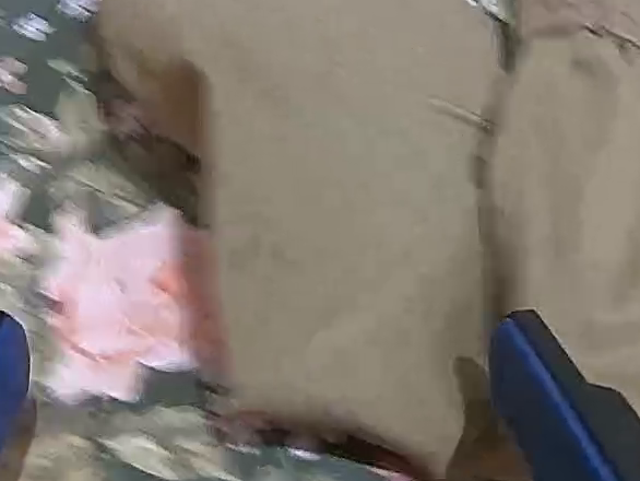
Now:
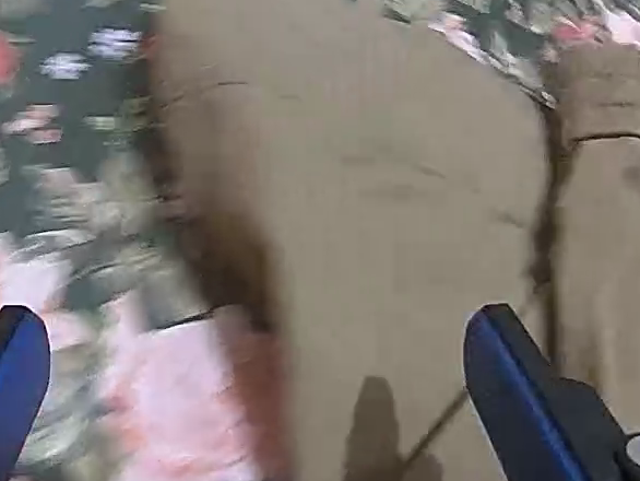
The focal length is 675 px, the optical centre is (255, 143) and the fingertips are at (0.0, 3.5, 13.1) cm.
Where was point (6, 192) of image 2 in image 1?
out of view
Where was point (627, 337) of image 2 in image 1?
[569, 211]
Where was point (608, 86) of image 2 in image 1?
out of view
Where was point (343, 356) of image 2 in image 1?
[277, 250]
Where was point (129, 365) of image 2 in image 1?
[70, 268]
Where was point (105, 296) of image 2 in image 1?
[55, 210]
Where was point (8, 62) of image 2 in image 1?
out of view
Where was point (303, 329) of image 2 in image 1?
[237, 226]
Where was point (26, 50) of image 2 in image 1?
[0, 19]
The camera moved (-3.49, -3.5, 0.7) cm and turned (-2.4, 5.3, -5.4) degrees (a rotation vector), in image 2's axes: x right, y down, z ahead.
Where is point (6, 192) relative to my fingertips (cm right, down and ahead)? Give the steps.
Same point in image 1: out of view, so can't triangulate
Depth: about 18.4 cm
Right of the camera: about -7.2 cm
Down from the camera: about 1.4 cm
Offset = (right, down, depth) - fingertips = (-7.2, 1.4, 18.4) - (0.0, 3.5, 13.1) = (-7.2, -2.1, 5.3) cm
Would the fingertips close on that exact spot? no
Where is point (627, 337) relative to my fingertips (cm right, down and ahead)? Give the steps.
Same point in image 1: (569, 211)
Lens distortion: too large to triangulate
Depth: about 15.7 cm
Right of the camera: about 10.1 cm
Down from the camera: about 5.3 cm
Offset = (right, down, depth) - fingertips = (10.1, 5.3, 15.7) - (0.0, 3.5, 13.1) = (10.1, 1.8, 2.6) cm
Would the fingertips close on that exact spot? no
